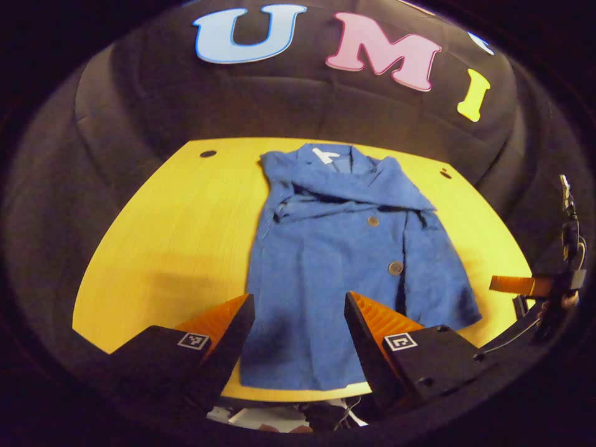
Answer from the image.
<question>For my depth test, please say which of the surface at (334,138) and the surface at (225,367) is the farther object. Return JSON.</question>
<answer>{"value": "surface at (334,138)"}</answer>
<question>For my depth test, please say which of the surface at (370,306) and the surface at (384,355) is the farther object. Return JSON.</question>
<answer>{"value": "surface at (370,306)"}</answer>
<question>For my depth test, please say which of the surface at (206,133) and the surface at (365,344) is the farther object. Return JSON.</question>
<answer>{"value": "surface at (206,133)"}</answer>
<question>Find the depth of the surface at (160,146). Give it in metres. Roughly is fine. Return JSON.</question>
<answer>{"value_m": 0.55}</answer>
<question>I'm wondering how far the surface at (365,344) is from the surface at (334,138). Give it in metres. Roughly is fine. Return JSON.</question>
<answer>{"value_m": 0.69}</answer>
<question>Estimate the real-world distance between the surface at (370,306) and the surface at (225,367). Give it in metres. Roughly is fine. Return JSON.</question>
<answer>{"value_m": 0.10}</answer>
